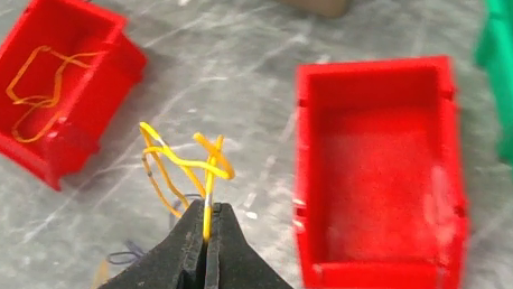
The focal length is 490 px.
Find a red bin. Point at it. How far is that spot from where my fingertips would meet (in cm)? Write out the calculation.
Where the fingertips would meet: pixel (210, 211), depth: about 14.9 cm
Red bin: pixel (57, 80), depth: about 55.8 cm
Forward = object depth - fingertip depth = 55.8 - 14.9 = 40.9 cm
Right of the fingertips: about -19.2 cm
Down from the fingertips: about -9.9 cm
Straight-line distance = sqrt(forward^2 + right^2 + down^2) = sqrt(40.9^2 + (-19.2)^2 + (-9.9)^2) = 46.3 cm
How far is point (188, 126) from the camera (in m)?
0.503
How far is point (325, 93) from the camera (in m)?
0.428
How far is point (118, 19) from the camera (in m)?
0.469
